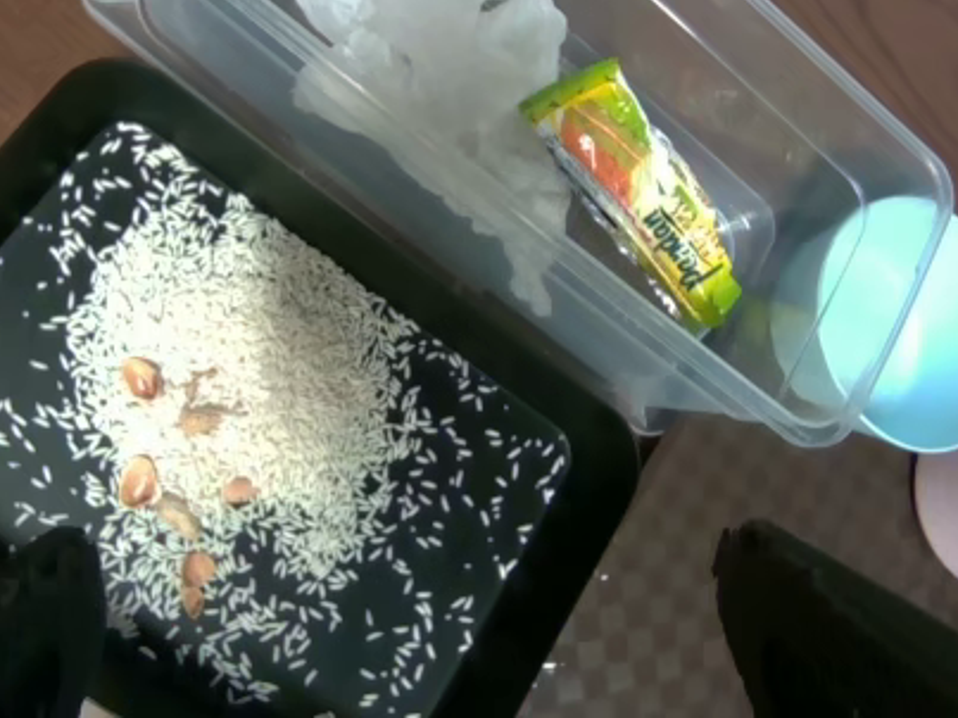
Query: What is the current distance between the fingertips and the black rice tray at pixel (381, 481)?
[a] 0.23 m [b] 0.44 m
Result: [a]
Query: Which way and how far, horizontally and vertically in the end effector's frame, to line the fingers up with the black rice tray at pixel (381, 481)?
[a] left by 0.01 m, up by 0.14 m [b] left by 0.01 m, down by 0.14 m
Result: [b]
